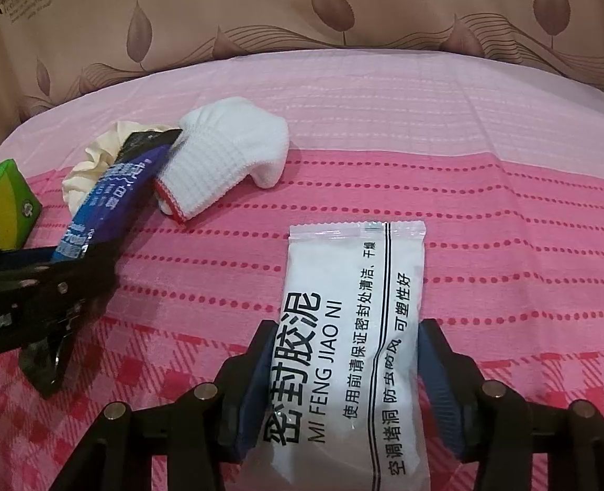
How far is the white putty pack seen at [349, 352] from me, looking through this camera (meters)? 0.102 metres
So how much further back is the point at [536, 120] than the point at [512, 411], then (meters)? 0.148 metres
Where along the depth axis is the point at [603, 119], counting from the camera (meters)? 0.206 metres
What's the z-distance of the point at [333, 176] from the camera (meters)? 0.183 metres
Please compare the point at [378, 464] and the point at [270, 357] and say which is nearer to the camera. the point at [378, 464]
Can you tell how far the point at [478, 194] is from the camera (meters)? 0.160 metres
